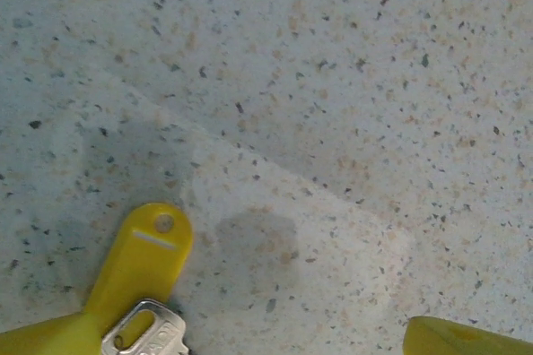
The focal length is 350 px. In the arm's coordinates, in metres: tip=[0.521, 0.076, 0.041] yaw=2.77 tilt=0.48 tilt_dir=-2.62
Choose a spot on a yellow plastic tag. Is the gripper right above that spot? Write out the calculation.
Yellow plastic tag: pixel (143, 259)
Going straight down, the gripper lands at: (226, 297)
Gap right in the image ≈ -0.026 m
Gap up in the image ≈ 0.015 m
Image right, in the arm's axes = (cos(yaw), sin(yaw)) = (cos(2.77), sin(2.77)) = (-0.932, 0.363)
Image up, in the arm's axes = (-sin(yaw), cos(yaw)) = (-0.363, -0.932)
Move = gap right × image right + gap up × image up = -0.026 × (-0.932, 0.363) + 0.015 × (-0.363, -0.932) = (0.019, -0.023) m
Goal = tip + move = (0.521, 0.076) + (0.019, -0.023) = (0.540, 0.053) m
Distance to move = √(0.019² + (-0.023)²) = 0.030 m
Lined up (within 0.02 m)? 0.030 ≥ 0.02, so no
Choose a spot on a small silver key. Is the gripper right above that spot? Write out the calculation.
Small silver key: pixel (161, 353)
Going straight down, the gripper lands at: (226, 297)
Gap right in the image ≈ -0.022 m
Gap up in the image ≈ -0.017 m
Image right, in the arm's axes = (cos(yaw), sin(yaw)) = (cos(2.77), sin(2.77)) = (-0.932, 0.363)
Image up, in the arm's axes = (-sin(yaw), cos(yaw)) = (-0.363, -0.932)
Move = gap right × image right + gap up × image up = -0.022 × (-0.932, 0.363) + (-0.017) × (-0.363, -0.932) = (0.027, 0.008) m
Goal = tip + move = (0.521, 0.076) + (0.027, 0.008) = (0.548, 0.084) m
Distance to move = √(0.027² + 0.008²) = 0.028 m
Lined up (within 0.02 m)? 0.028 ≥ 0.02, so no
